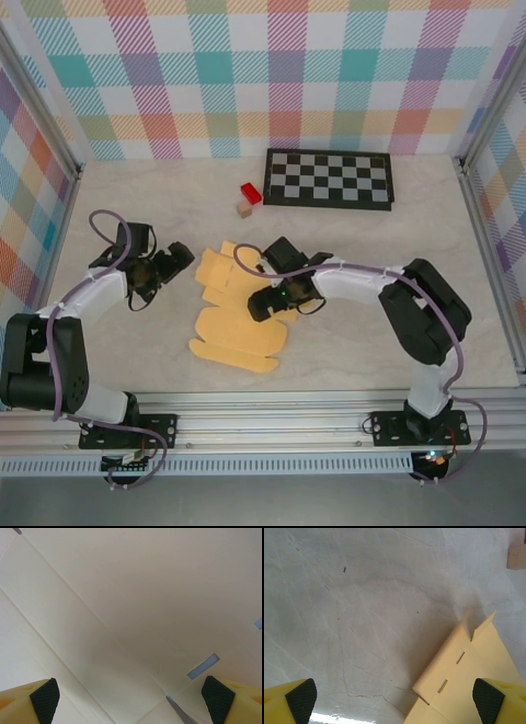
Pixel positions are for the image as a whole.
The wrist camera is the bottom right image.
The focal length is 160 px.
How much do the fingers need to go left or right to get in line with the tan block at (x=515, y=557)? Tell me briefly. Close to 180 mm right.
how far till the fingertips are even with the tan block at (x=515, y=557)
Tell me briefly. 184 mm more.
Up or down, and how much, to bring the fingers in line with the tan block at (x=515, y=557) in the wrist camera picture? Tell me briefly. Looks like 61 mm up.
